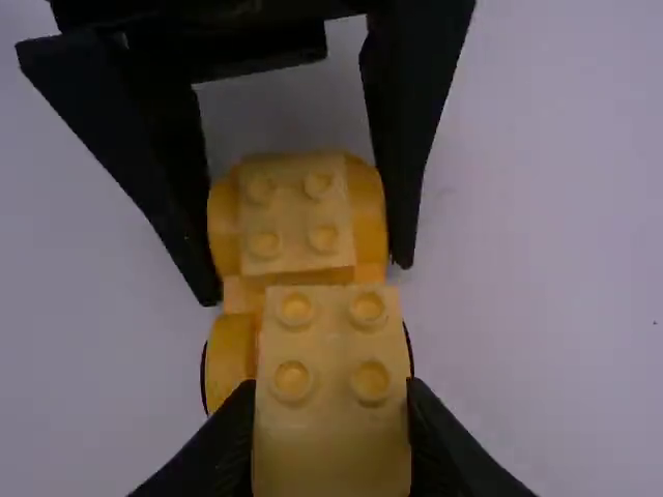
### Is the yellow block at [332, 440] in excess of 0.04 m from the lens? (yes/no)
Yes.

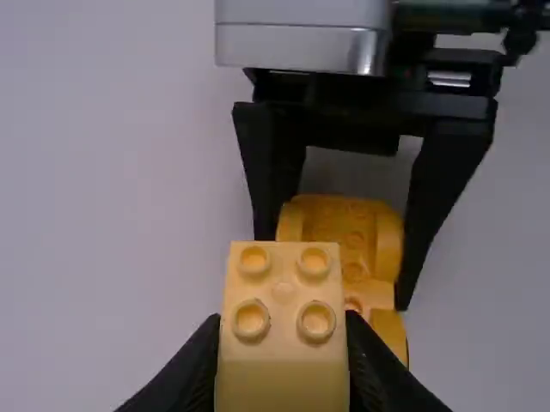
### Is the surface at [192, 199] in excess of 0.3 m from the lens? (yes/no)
No.

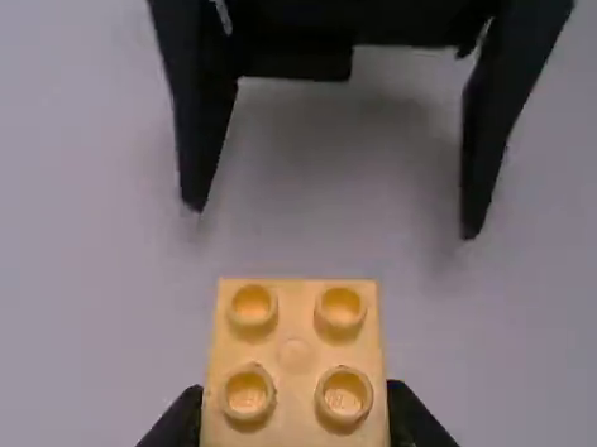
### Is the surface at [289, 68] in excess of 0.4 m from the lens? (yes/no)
No.

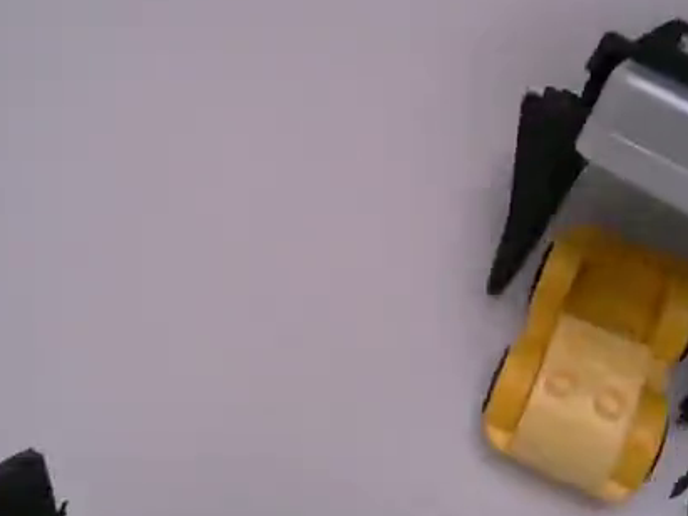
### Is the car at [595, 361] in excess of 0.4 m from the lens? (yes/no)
No.

